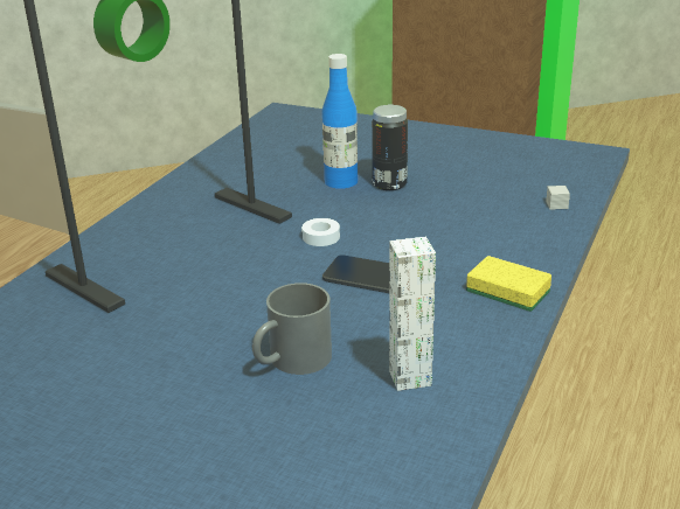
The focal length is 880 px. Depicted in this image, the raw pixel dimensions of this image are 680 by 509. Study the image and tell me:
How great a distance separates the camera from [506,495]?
1.967m

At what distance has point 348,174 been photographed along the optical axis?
1.546 m

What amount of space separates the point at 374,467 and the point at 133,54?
0.658 metres

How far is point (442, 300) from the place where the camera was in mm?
1231

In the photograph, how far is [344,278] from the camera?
1.273 metres

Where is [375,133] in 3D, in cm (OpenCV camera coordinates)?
(6.1, -20.6, 149.7)

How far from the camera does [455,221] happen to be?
1.437 m

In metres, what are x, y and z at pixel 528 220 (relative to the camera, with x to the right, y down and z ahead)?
(0.304, -0.056, 1.433)

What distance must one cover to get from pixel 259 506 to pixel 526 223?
71.4cm

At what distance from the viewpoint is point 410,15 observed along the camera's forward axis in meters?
2.776

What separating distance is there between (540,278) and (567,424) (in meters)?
1.055

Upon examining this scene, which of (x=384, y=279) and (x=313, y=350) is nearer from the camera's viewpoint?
(x=313, y=350)

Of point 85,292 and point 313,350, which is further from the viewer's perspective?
point 85,292

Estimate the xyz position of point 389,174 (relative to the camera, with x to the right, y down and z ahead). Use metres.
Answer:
(0.086, -0.138, 1.521)

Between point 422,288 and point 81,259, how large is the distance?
0.528 meters

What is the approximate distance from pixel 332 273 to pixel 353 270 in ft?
0.105

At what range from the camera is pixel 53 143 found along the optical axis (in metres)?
1.154

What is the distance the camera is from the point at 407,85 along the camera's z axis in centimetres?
289.4

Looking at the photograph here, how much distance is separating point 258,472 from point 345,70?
763 mm

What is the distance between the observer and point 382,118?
1476mm
